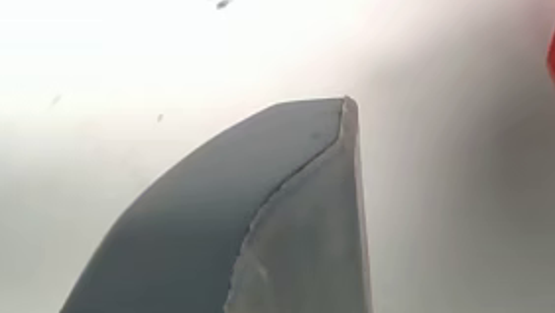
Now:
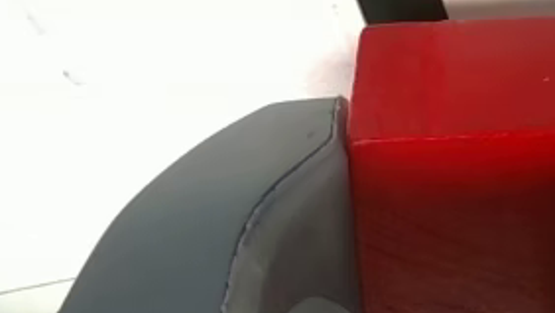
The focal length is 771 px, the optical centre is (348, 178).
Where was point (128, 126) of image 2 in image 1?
out of view
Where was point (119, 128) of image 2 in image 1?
out of view
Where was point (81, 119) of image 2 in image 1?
out of view
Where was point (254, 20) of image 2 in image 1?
out of view
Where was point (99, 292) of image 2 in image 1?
on the gripper
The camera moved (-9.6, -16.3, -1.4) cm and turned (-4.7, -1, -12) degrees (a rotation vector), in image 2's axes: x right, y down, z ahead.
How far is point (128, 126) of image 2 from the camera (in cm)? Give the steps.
Same point in image 1: out of view, so can't triangulate
Depth by eye ≈ 20.0 cm
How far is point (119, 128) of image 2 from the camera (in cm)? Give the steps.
Same point in image 1: out of view, so can't triangulate
Depth by eye ≈ 20.1 cm
